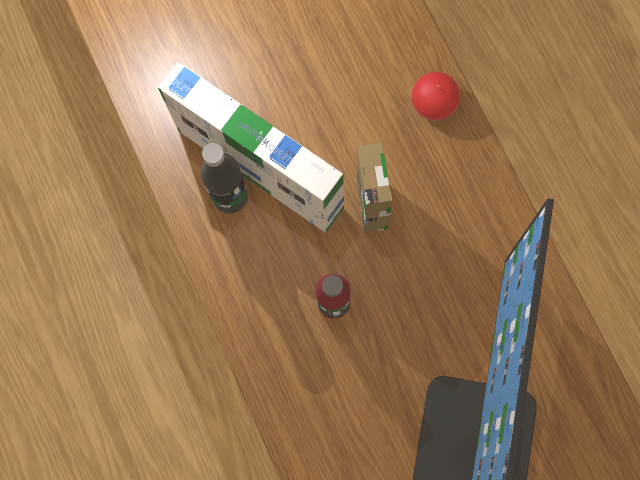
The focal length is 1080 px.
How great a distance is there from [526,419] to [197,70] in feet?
2.561

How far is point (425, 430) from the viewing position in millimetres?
1661

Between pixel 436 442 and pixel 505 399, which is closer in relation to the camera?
pixel 505 399

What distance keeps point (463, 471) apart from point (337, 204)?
0.451 metres

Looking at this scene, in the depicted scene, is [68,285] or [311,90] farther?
[68,285]

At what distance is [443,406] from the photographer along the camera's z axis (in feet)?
5.473

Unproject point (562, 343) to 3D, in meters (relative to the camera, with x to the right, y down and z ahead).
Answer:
(0.380, 0.162, 1.695)

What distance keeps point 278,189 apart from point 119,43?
0.401m

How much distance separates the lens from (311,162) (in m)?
1.562

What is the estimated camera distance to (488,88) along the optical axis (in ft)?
8.308

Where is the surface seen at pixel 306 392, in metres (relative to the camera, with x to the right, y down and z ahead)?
(-0.021, 0.238, 1.688)

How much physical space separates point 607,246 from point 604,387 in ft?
2.688

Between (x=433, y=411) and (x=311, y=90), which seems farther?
(x=311, y=90)

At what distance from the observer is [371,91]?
1.796 metres

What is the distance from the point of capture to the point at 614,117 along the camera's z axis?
2508mm

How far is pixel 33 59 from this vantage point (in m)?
2.579

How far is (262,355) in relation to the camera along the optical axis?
5.587 ft
